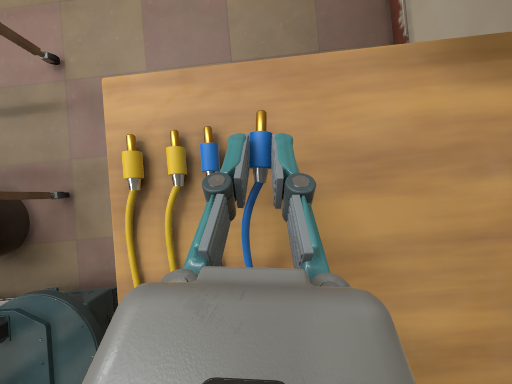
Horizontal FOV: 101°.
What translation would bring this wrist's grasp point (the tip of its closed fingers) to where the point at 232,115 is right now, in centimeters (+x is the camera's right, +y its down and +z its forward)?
(-2.4, -5.2, 6.0)

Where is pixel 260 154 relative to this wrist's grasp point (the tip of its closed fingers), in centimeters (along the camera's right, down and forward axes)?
(0.0, -0.6, 0.5)

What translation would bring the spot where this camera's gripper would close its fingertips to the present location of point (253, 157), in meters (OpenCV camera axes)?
(-0.004, -0.004, 0.006)

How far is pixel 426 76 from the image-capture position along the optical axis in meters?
0.188

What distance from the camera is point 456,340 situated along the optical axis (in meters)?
0.184

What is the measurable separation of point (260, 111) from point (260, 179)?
46 millimetres

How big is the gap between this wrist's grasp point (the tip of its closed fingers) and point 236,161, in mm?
24

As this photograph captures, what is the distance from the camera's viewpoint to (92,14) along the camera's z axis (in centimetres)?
96.8

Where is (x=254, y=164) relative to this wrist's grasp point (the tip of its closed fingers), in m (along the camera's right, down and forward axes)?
(-0.004, 0.001, 0.006)

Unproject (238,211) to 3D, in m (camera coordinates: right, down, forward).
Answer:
(-0.016, 0.018, 0.194)

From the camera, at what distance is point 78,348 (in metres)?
0.703

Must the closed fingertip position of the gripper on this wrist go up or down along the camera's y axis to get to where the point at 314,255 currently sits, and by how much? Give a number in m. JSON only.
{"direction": "down", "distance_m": 0.043}

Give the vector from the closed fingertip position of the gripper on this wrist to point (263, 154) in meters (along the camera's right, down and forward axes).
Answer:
(0.002, -0.006, 0.005)

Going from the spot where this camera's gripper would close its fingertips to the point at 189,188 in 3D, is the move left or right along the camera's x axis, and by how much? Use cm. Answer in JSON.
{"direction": "left", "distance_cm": 6.4}

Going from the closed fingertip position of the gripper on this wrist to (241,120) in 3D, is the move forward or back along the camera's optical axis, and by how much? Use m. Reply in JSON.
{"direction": "forward", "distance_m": 0.060}

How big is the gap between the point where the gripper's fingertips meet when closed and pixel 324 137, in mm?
87

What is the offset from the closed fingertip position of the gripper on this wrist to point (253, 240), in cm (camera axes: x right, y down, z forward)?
(-0.5, 6.3, 5.8)

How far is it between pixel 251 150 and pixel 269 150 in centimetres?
1.2

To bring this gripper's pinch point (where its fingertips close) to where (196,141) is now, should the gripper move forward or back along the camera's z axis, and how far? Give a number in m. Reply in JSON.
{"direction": "forward", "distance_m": 0.062}

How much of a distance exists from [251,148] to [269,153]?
0.041 ft
